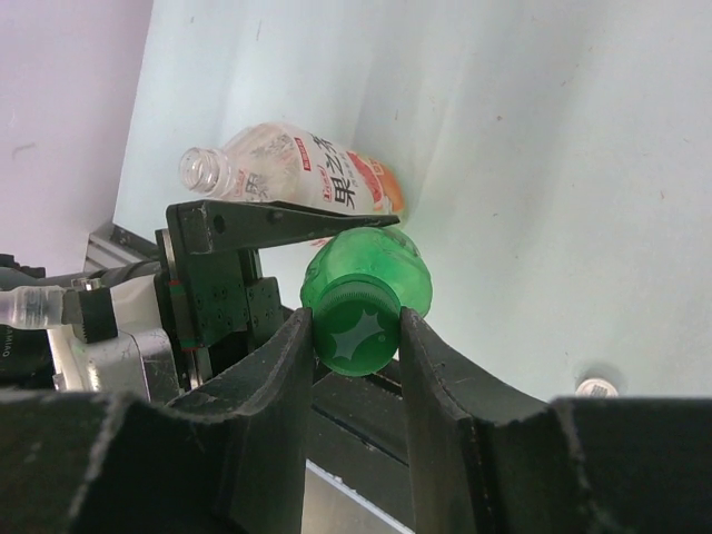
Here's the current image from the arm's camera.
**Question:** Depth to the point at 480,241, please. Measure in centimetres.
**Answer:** It's about 39.8 cm away.

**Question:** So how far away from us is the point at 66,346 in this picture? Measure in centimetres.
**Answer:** 12.8 cm or so.

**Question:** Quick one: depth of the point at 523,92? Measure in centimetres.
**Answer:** 37.9 cm, roughly.

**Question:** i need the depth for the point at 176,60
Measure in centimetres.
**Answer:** It's about 63.3 cm away.

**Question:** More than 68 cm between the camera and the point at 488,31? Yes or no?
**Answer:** no

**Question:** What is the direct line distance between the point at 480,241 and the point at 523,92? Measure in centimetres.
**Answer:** 13.5 cm or so.

